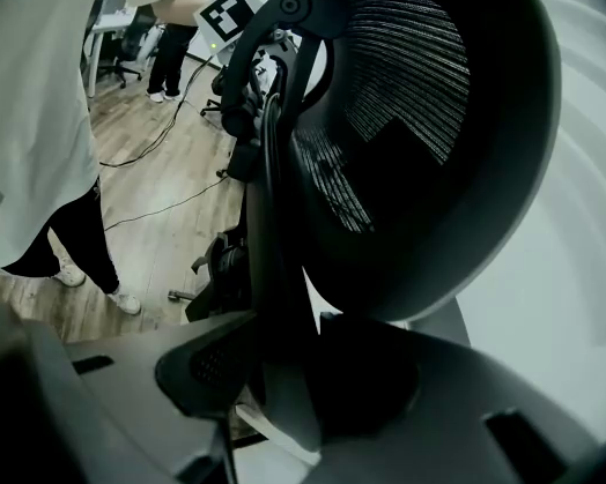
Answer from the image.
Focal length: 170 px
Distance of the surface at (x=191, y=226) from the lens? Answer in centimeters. It's 100.4 cm away.
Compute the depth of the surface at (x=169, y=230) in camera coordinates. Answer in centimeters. The depth is 89.5 cm.
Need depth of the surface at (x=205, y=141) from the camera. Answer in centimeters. It's 138.5 cm away.
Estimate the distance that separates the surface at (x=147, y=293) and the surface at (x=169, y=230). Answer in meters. ~0.405 m
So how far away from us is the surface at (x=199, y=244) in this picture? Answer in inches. 39.4 in or so.
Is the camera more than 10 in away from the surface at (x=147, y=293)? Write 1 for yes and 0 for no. 1
